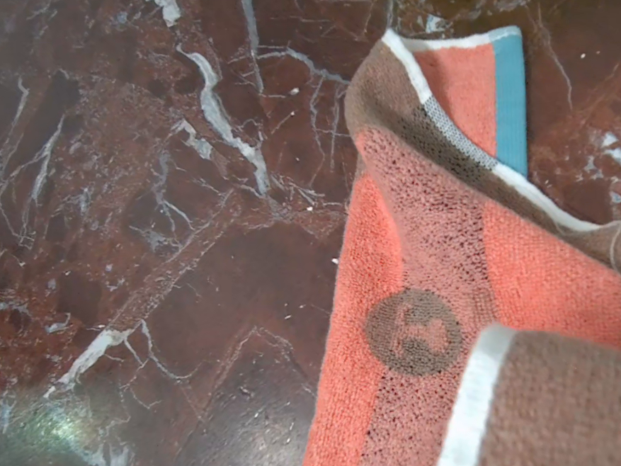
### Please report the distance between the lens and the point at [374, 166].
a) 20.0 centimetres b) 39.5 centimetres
a

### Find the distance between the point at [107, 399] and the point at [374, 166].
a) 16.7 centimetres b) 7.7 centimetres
a

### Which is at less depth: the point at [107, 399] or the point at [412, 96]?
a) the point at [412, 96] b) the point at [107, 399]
a

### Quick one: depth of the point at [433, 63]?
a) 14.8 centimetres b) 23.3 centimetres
b

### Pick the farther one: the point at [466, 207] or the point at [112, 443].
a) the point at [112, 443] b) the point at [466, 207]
a

